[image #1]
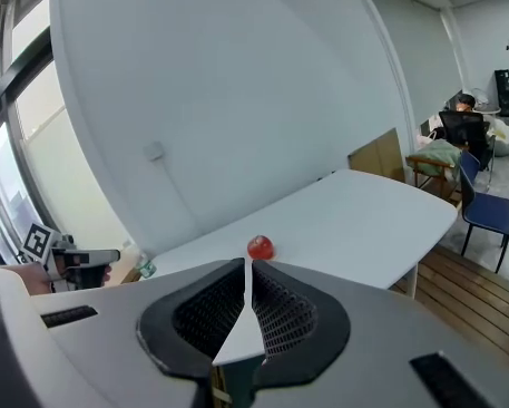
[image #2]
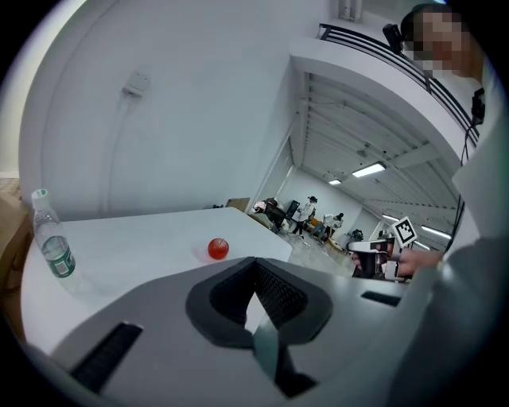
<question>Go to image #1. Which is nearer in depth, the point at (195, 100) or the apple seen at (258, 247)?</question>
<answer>the apple seen at (258, 247)</answer>
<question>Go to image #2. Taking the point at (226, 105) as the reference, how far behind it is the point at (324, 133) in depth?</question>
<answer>1658 millimetres</answer>
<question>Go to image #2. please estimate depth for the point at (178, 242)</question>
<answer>404 millimetres</answer>
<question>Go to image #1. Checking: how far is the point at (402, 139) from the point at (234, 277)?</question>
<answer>1748 millimetres</answer>
